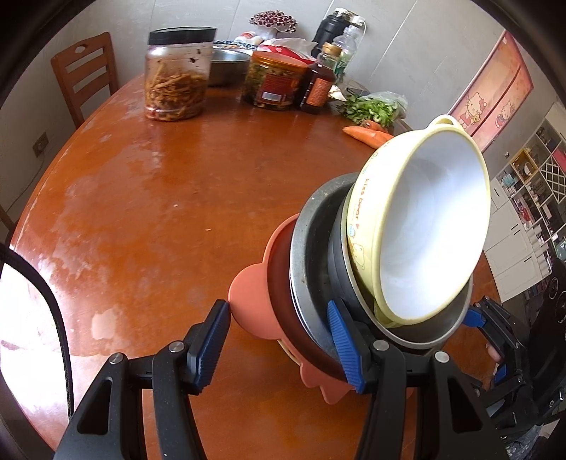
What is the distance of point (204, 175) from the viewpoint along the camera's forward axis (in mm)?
204

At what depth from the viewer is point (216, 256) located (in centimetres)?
16.7

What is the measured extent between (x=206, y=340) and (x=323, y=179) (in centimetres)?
23.1

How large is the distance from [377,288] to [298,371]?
0.10 meters

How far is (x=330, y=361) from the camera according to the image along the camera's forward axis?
4.38 inches

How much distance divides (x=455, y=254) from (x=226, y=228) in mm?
182

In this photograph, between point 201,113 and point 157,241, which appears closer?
point 157,241

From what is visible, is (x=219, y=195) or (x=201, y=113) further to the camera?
(x=201, y=113)

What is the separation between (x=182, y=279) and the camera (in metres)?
0.15

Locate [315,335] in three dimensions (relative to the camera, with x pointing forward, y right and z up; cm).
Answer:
(10.4, 1.8, -4.6)

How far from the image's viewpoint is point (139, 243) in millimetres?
149

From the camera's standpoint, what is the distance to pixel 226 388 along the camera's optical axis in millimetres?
120

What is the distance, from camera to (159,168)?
193mm

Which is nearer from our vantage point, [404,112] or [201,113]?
[201,113]

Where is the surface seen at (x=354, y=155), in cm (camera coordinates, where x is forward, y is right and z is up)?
(32.2, 12.2, 15.1)

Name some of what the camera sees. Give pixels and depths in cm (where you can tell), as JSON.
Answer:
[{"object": "grey speckled plate", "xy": [307, 247], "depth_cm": 11.9}, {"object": "yellow bowl", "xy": [431, 226], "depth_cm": 12.2}, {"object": "salmon-pink plate", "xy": [247, 301], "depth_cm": 11.9}, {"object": "sauce bottle", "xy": [318, 84], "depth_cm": 30.3}, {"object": "clear jar", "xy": [176, 74]}, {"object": "round wooden table", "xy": [169, 197], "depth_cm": 17.9}]

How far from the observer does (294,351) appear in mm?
112

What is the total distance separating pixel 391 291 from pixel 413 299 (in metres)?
0.02
